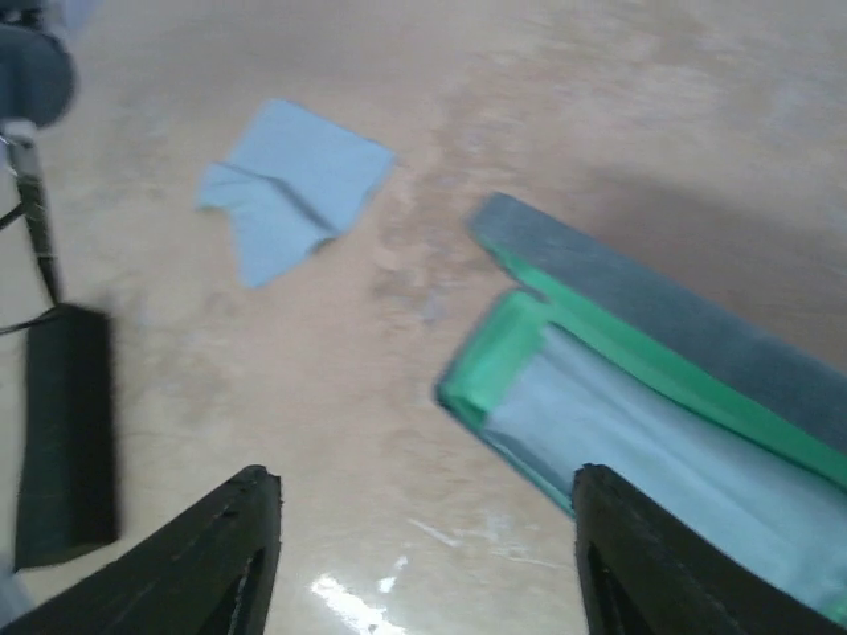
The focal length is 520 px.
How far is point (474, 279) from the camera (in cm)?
26.3
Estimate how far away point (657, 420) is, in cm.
20.9
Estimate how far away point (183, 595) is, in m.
0.063
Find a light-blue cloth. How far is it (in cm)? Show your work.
Pixel: (295, 184)
Edges: (237, 245), (342, 128)
Size in pixels = sqrt((342 - 237)**2 + (245 - 128)**2) = 157 px
Actual size ~ 10.3 cm
Depth = focal length * actual size / size in pixels = 520 * 10.3 / 157 = 34.1 cm
